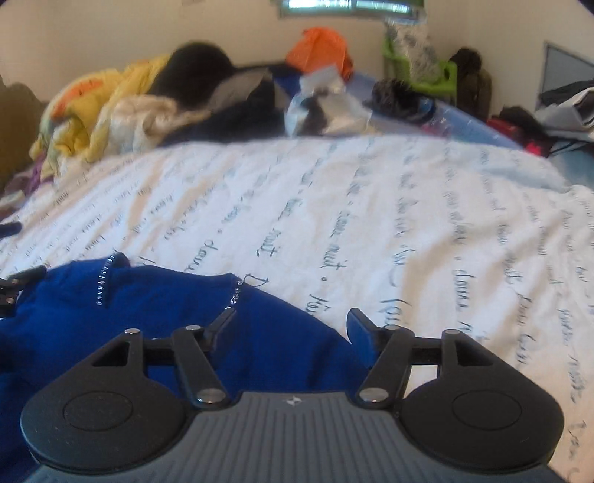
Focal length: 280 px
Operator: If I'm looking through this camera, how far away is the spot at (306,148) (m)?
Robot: 0.460 m
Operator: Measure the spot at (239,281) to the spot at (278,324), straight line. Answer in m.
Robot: 0.060 m
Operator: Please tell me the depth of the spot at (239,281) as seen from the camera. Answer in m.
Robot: 0.249 m
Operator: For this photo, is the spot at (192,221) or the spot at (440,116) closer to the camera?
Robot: the spot at (192,221)
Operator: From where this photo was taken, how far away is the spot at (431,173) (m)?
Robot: 0.364 m
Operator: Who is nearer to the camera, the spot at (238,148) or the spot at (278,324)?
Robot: the spot at (278,324)
